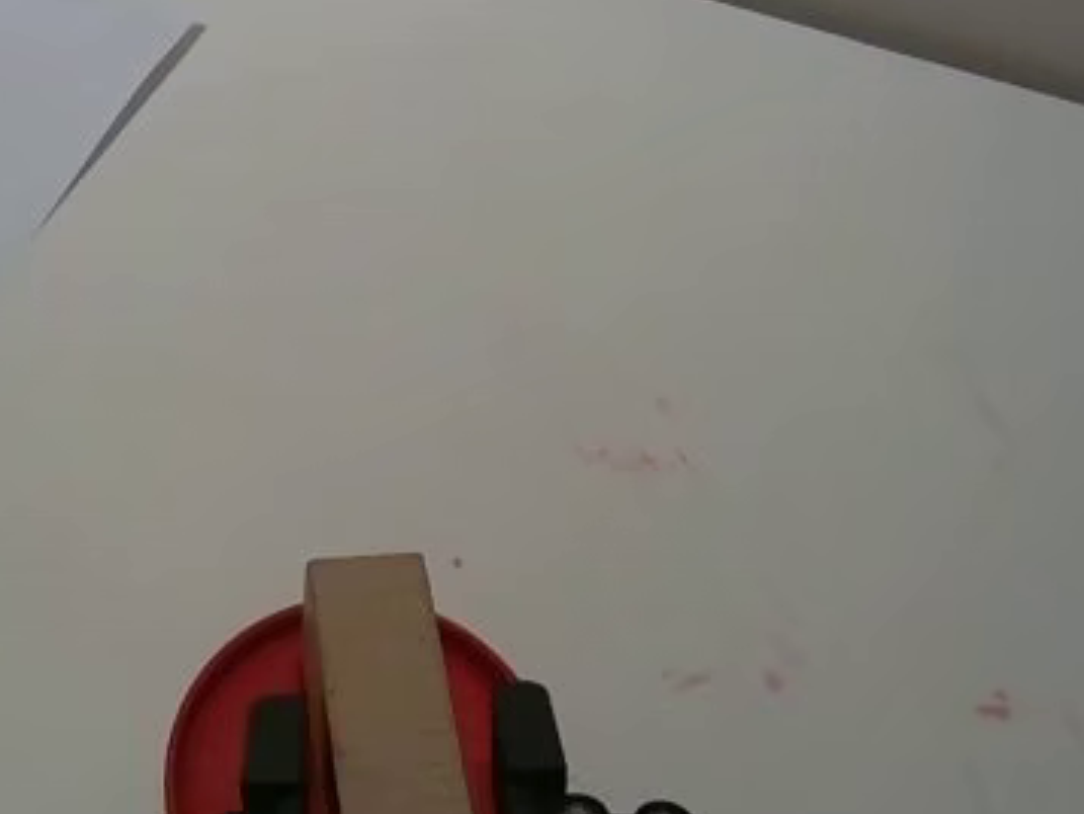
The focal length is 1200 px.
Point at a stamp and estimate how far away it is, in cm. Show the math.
Position in the image: (378, 639)
Endpoints: (326, 740), (452, 725)
Size in the image = sqrt((452 - 326)^2 + (740 - 725)^2) = 127 px
Actual size: about 1.7 cm
Distance from the camera = focal length * actual size / size in the image = 1200 * 1.7 / 127 = 16.1 cm
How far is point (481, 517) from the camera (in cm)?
24.0
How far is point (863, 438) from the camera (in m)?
0.265
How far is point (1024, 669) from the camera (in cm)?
23.1
